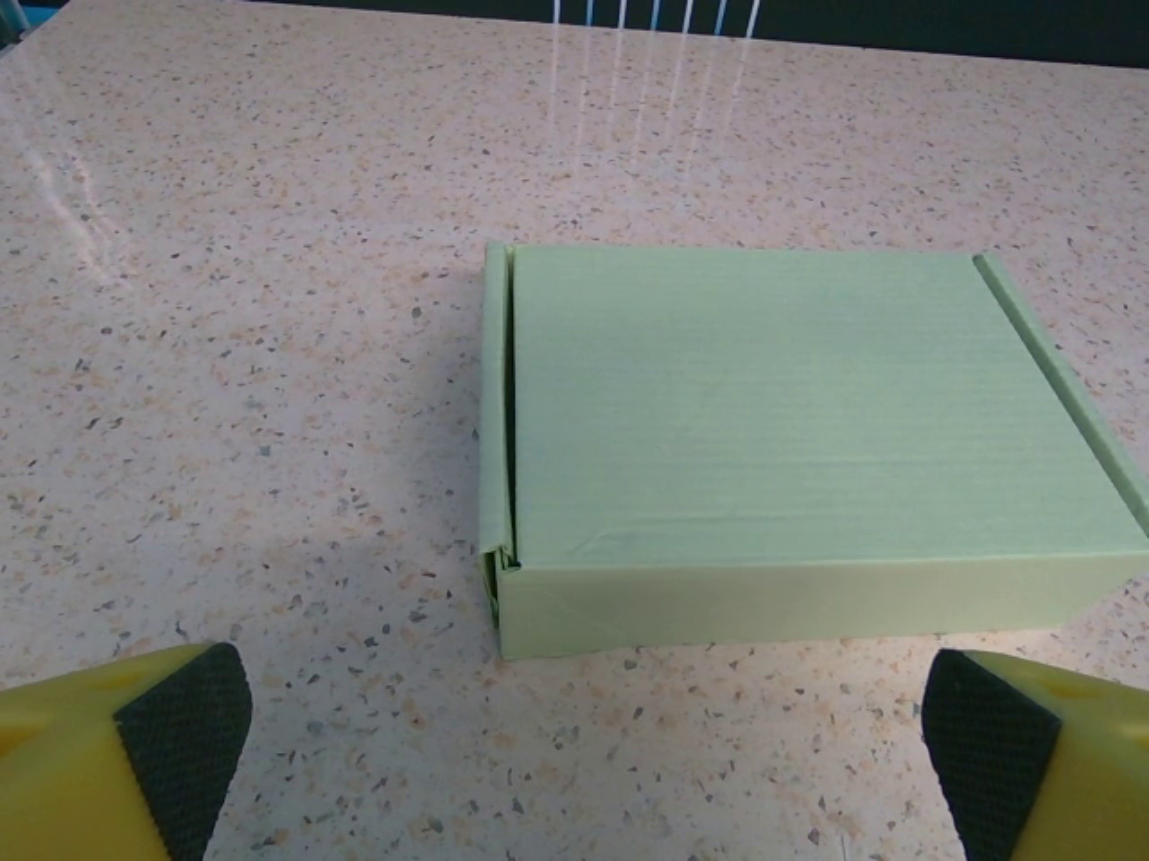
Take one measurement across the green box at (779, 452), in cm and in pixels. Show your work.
Physical size ≈ 15.2 cm
Endpoints: (480, 452), (1122, 452)
Size in the image = 1122 − 480 = 642 px
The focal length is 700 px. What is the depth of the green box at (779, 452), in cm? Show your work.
Depth = focal length × physical size ÷ size in the image = 700 × 15.2 ÷ 642 = 16.6 cm
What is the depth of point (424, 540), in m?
0.185
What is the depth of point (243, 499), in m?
0.189
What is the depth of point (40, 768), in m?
0.061
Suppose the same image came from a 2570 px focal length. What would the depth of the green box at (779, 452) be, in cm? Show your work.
Depth = focal length × physical size ÷ size in the image = 2570 × 15.2 ÷ 642 = 60.8 cm
